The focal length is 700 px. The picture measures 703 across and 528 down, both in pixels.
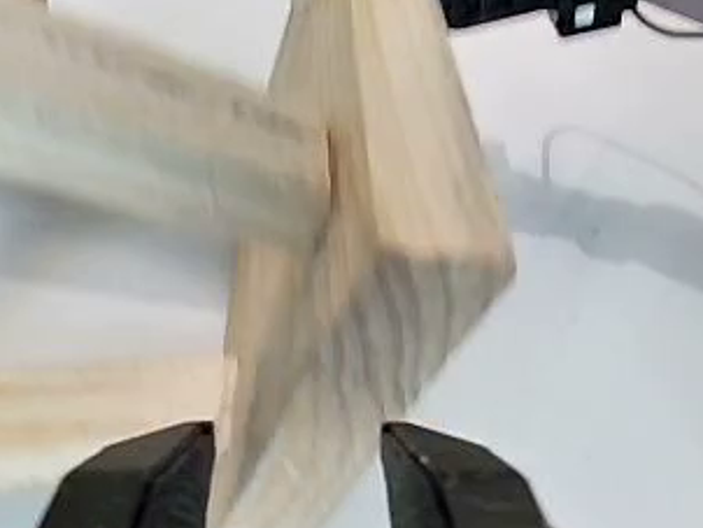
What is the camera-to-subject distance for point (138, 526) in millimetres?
63

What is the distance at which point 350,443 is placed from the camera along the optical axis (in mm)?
127

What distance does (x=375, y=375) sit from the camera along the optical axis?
114mm

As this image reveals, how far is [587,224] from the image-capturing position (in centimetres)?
41.3

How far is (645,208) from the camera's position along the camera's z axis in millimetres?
441

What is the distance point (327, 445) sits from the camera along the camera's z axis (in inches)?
5.06

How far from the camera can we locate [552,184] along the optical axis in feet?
1.435
